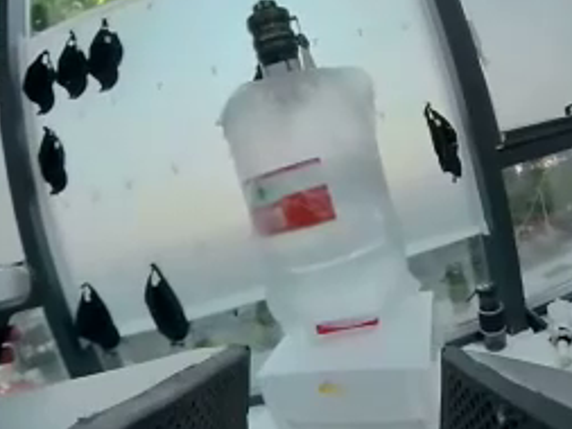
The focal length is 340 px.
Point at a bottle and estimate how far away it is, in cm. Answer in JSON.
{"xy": [301, 136], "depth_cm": 51.1}
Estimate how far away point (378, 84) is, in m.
1.17
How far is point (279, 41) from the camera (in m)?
0.58
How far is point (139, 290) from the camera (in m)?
1.15
